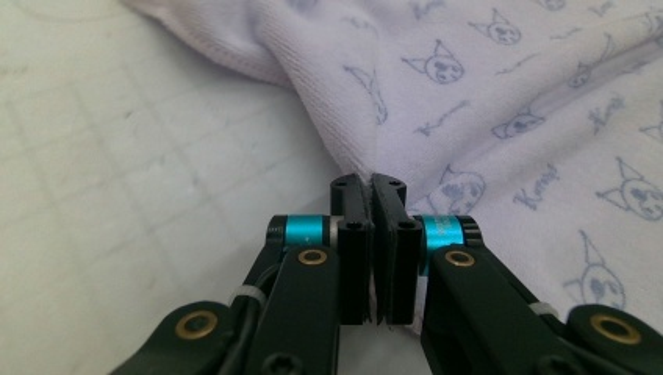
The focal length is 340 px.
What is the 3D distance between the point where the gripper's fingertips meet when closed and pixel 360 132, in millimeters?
25

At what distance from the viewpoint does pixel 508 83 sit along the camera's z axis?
15.4 centimetres

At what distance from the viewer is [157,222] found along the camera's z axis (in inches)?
4.14

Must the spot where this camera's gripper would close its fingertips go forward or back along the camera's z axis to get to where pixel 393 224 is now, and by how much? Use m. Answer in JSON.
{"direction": "back", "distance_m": 0.037}

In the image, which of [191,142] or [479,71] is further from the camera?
[479,71]

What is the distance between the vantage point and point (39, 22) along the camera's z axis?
14.0 centimetres

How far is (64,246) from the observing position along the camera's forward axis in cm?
9.8

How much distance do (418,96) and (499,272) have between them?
0.092 m

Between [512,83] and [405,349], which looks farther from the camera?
[512,83]

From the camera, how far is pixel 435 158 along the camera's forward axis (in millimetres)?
117

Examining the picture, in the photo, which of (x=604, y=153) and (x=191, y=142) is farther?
(x=604, y=153)

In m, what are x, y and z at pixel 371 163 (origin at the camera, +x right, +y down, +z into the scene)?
(0.013, -0.007, 0.108)

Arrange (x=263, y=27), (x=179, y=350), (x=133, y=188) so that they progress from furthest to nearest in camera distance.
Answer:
(x=263, y=27) → (x=133, y=188) → (x=179, y=350)

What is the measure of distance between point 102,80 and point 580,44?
0.226m

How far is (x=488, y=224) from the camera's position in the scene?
10.7 cm

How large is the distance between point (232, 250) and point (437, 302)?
63 millimetres

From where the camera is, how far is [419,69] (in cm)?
15.9

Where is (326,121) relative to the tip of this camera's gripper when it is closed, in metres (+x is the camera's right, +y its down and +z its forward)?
(-0.012, -0.029, 0.001)

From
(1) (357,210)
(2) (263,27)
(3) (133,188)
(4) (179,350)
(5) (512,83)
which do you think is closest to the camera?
(4) (179,350)

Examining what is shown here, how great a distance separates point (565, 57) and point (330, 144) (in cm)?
14.1

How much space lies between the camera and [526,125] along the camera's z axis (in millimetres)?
145

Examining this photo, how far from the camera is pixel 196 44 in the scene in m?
0.140

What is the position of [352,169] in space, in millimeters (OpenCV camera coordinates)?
(7, -5, 107)

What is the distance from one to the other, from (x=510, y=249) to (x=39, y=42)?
18.9cm

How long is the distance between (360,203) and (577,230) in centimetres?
8.2

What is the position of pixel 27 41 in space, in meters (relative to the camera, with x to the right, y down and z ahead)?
(-0.121, -0.058, 0.134)

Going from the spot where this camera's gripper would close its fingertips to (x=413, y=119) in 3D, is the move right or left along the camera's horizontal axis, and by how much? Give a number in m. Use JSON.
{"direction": "right", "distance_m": 0.022}
